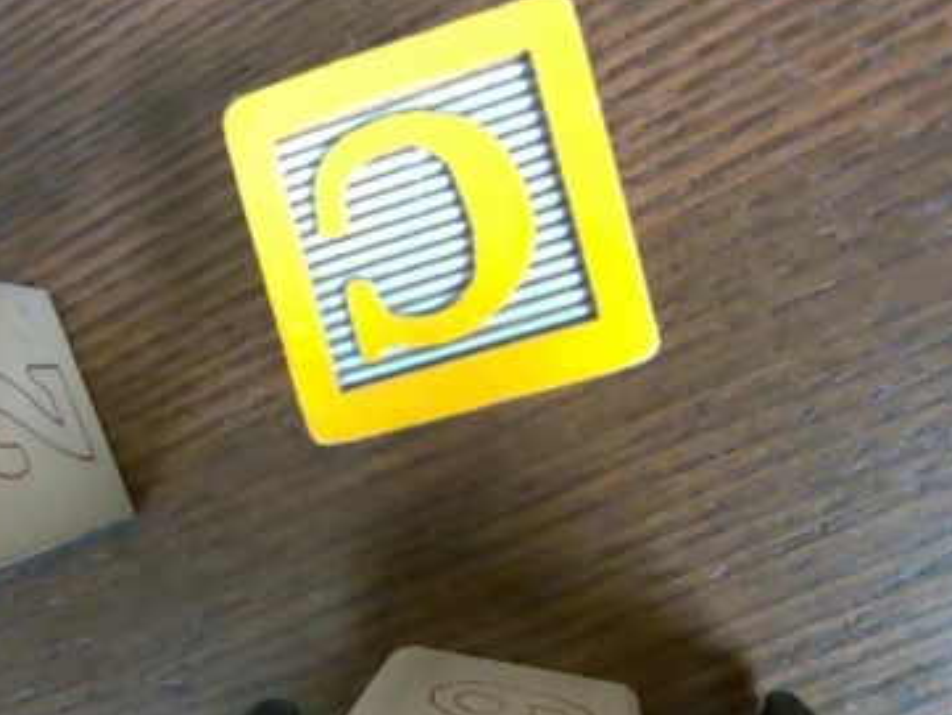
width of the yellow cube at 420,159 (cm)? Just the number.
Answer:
3.0
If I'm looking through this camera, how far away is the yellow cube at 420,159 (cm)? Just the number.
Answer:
6.9
